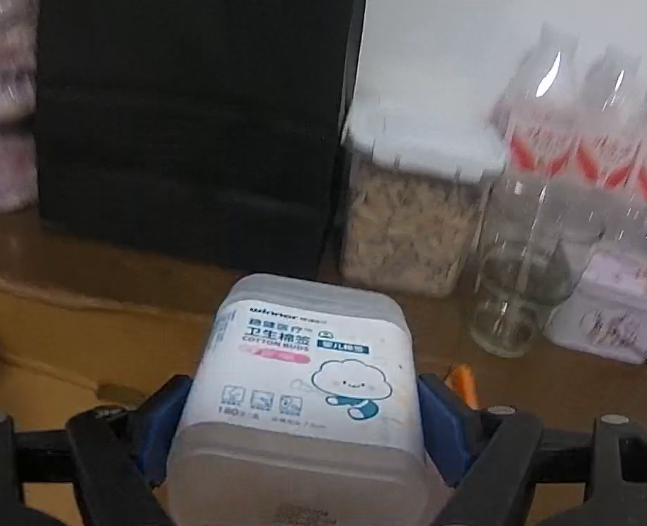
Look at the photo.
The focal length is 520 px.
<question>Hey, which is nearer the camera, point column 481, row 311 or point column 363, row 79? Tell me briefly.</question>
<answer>Looks like point column 481, row 311.</answer>
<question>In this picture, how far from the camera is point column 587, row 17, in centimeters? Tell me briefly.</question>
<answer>Looks like 37.5 cm.</answer>
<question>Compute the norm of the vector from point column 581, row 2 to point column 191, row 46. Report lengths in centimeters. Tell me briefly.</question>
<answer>~32.0 cm</answer>
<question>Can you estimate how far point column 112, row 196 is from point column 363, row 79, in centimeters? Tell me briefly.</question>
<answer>Best guess: 23.5 cm.</answer>
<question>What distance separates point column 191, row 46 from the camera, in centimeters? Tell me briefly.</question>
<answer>Somewhere near 33.9 cm.</answer>
